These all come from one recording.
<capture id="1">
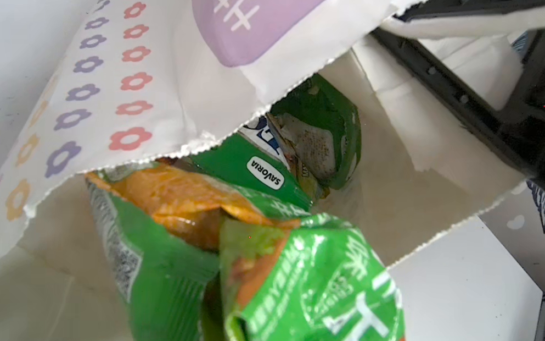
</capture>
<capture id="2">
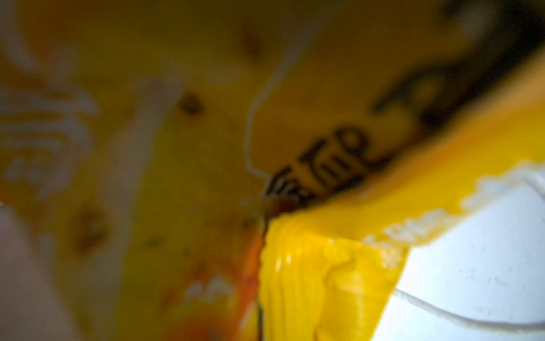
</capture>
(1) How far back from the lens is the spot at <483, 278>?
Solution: 11.9 cm
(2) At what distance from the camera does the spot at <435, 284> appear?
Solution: 11.7 cm
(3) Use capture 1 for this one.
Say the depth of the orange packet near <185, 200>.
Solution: 9.9 cm
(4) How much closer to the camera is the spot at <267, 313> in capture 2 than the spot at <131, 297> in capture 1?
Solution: 2.2 cm
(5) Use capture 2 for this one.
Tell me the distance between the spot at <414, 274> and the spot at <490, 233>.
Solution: 6.1 cm
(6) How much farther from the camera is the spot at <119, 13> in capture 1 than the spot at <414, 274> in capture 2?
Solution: 6.0 cm
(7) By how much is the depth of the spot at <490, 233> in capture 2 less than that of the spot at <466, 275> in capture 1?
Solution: 33.7 cm
